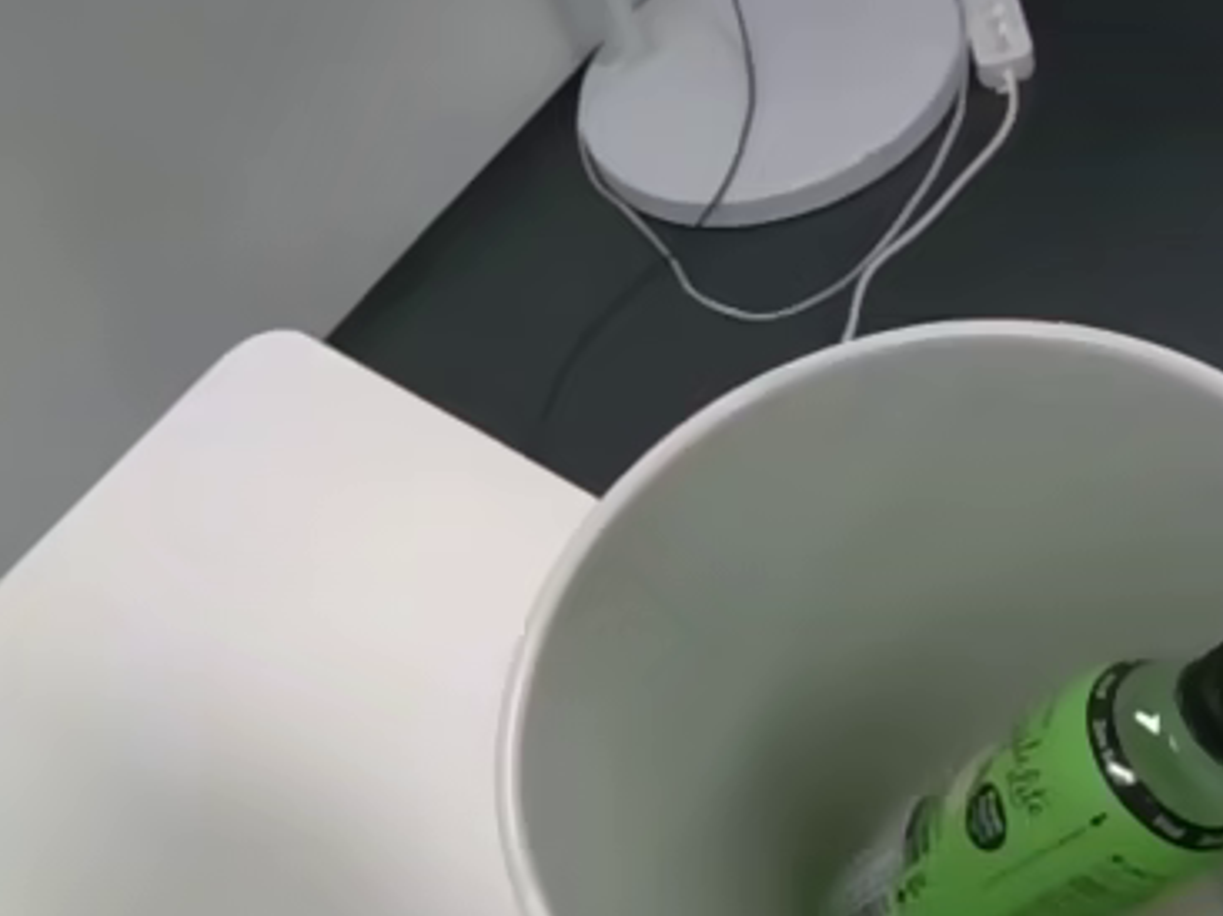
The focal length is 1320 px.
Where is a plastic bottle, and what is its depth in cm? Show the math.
Location: (1064, 830)
Endpoints: (1021, 724), (1130, 911)
Span in the image = √((1130 − 1021)² + (911 − 724)²) = 216 px
Physical span ≈ 5.8 cm
Distance = focal length × physical span ÷ span in the image = 1320 × 5.8 ÷ 216 = 35.4 cm
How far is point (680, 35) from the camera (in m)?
1.918
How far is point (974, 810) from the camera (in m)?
0.371
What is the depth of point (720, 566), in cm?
37.3
